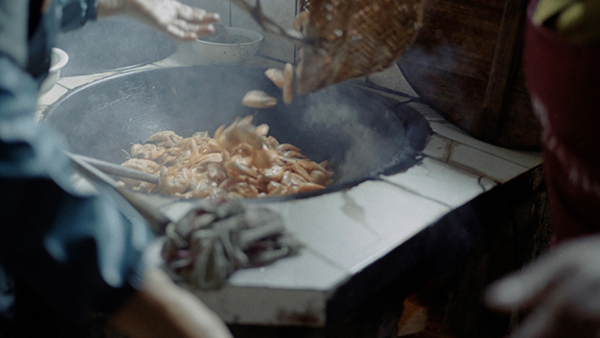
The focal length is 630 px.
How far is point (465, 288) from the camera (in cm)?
125.7
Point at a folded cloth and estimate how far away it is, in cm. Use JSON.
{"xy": [224, 242], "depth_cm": 83.9}
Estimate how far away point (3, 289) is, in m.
0.86
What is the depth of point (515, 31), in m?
1.16
